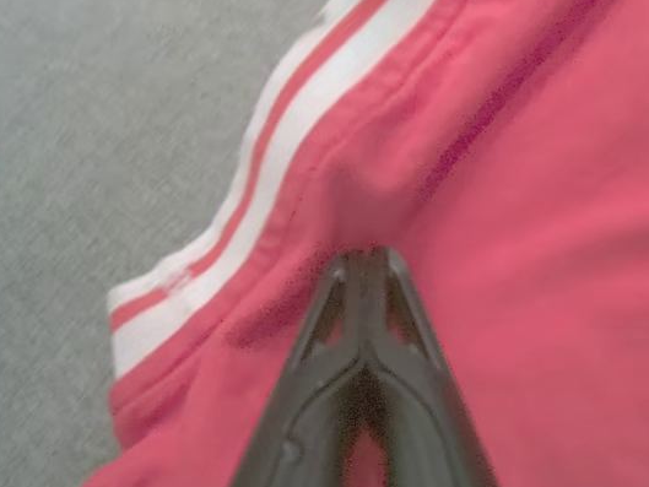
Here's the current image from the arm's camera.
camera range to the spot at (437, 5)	11.6 cm.
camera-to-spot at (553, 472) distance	7.5 cm.
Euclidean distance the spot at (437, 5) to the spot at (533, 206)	4.7 cm.
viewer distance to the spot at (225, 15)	20.9 cm.
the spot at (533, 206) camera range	9.5 cm.
